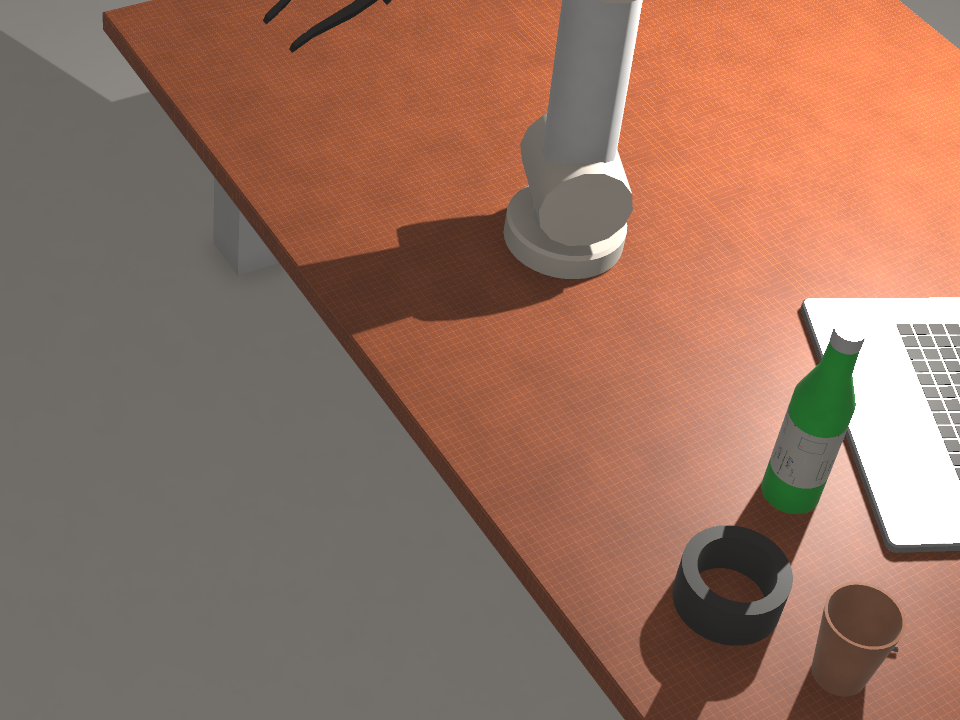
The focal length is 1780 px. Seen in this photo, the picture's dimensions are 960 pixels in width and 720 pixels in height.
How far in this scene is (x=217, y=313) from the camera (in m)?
3.10

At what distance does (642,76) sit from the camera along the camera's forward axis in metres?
2.26

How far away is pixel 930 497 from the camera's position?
70.79 inches

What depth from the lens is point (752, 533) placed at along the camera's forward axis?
1.69m

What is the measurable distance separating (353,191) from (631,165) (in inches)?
13.48

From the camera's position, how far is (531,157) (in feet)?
6.39

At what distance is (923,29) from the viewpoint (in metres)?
2.41

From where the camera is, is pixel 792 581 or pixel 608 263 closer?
pixel 792 581

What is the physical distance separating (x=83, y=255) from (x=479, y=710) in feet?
3.75

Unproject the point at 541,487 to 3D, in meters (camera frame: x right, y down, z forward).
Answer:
(0.061, 0.126, 1.763)

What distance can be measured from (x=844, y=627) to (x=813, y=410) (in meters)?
0.20

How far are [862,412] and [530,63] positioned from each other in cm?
66.9

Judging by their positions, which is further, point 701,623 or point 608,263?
point 608,263

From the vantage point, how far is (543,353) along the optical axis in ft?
6.21

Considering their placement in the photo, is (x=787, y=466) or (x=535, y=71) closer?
(x=787, y=466)

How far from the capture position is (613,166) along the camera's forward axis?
1909 mm

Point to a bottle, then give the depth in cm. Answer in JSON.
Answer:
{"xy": [815, 425], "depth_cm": 168.6}

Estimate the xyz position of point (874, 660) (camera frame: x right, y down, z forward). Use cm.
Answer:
(35.0, 26.6, 157.6)
